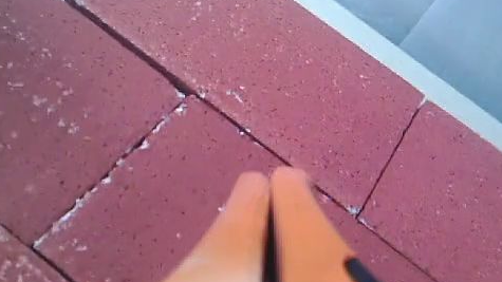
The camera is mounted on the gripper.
> Quick check: fingertips to the red brick at 496,236, along the approach axis, how far in m? Number only.
0.172
> camera view, up or down, to get the fingers pointed at the red brick at 496,236
down
> The red brick at 496,236 is on the left or the right of the end effector?
right
